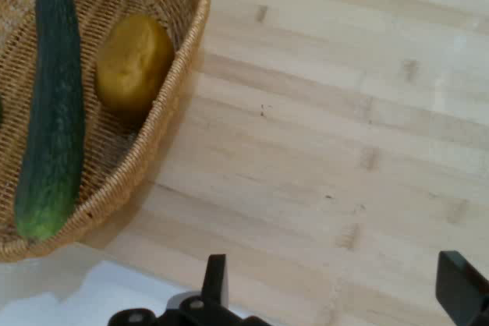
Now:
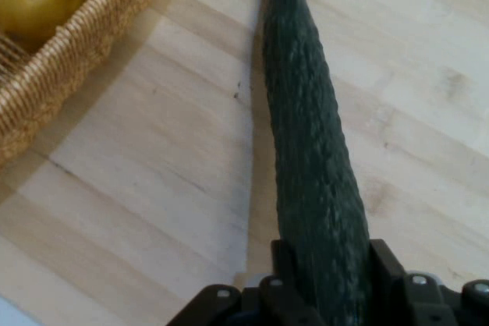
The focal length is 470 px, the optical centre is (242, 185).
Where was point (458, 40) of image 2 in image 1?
[407, 37]
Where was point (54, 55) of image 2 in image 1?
[156, 118]
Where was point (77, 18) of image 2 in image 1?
[162, 93]
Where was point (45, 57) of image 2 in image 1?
[152, 120]
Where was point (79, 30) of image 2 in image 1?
[165, 99]
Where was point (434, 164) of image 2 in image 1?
[406, 127]
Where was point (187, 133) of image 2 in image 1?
[236, 146]
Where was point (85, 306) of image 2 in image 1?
[201, 265]
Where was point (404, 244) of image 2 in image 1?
[395, 184]
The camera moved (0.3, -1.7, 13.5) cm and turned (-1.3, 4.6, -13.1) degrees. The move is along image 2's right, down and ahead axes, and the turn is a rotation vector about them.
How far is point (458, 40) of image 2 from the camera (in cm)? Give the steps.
Same point in image 1: (407, 37)
Lens distortion: small
With the camera's turn undone = (407, 37) rotated by (1.3, -4.6, 13.1) degrees = (396, 66)
Shift in x = 396 - 458 = -62 px
Pixels from centre = 396 - 242 = 154 px
Depth = (focal length * move right - pixels from centre * move ahead) / shift = (470 * 0.3 - 154 * 13.5) / (-62) = (141 - 2079) / (-62) = -1938 / (-62) = 31.3 cm
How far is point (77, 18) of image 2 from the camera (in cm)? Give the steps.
Same point in image 1: (162, 93)
Lens distortion: small
With the camera's turn undone = (162, 93) rotated by (1.3, -4.6, 13.1) degrees = (147, 60)
Shift in x = 147 - 77 = 70 px
Pixels from centre = 147 - 242 = -95 px
Depth = (focal length * move right - pixels from centre * move ahead) / shift = (470 * 0.3 - (-95) * 13.5) / 70 = (141 - (-1282.5)) / 70 = 1423.5 / 70 = 20.3 cm
